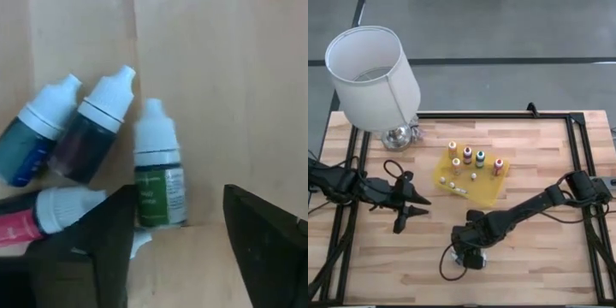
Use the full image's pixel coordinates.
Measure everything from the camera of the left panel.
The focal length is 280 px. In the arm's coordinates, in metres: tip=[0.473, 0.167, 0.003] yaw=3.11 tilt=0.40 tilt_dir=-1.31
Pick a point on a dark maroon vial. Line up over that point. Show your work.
Dark maroon vial: at (91, 136)
Where the gripper would land: (184, 199)
Offset right in the image ≈ -0.034 m
Offset up in the image ≈ 0.024 m
Image right, in the arm's axes = (cos(yaw), sin(yaw)) = (cos(3.11), sin(3.11)) = (-1.000, 0.032)
Image up, in the arm's axes = (-sin(yaw), cos(yaw)) = (-0.032, -1.000)
Move = offset right × image right + offset up × image up = -0.034 × (-1.000, 0.032) + 0.024 × (-0.032, -1.000) = (0.033, -0.025) m
Target = tip + move = (0.473, 0.167) + (0.033, -0.025) = (0.506, 0.142) m
Distance to move = √(0.033² + (-0.025)²) = 0.041 m
Lined up before the move (within 0.02 m)? 0.041 ≥ 0.02, so no
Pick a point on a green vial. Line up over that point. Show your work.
Green vial: at (159, 186)
Where the gripper would land: (184, 199)
Offset right in the image ≈ -0.009 m
Offset up in the image ≈ 0.007 m
Image right, in the arm's axes = (cos(yaw), sin(yaw)) = (cos(3.11), sin(3.11)) = (-1.000, 0.032)
Image up, in the arm's axes = (-sin(yaw), cos(yaw)) = (-0.032, -1.000)
Move = offset right × image right + offset up × image up = -0.009 × (-1.000, 0.032) + 0.007 × (-0.032, -1.000) = (0.009, -0.007) m
Target = tip + move = (0.473, 0.167) + (0.009, -0.007) = (0.482, 0.160) m
Distance to move = √(0.009² + (-0.007)²) = 0.011 m
Lined up before the move (within 0.02 m)? 0.011 < 0.02, so yes
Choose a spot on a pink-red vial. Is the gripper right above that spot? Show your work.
Pink-red vial: at (26, 217)
Where the gripper would land: (184, 199)
Offset right in the image ≈ -0.058 m
Offset up in the image ≈ -0.006 m
Image right, in the arm's axes = (cos(yaw), sin(yaw)) = (cos(3.11), sin(3.11)) = (-1.000, 0.032)
Image up, in the arm's axes = (-sin(yaw), cos(yaw)) = (-0.032, -1.000)
Move = offset right × image right + offset up × image up = -0.058 × (-1.000, 0.032) + (-0.006) × (-0.032, -1.000) = (0.058, 0.004) m
Target = tip + move = (0.473, 0.167) + (0.058, 0.004) = (0.531, 0.171) m
Distance to move = √(0.058² + 0.004²) = 0.058 m
Lined up (within 0.02 m)? 0.058 ≥ 0.02, so no
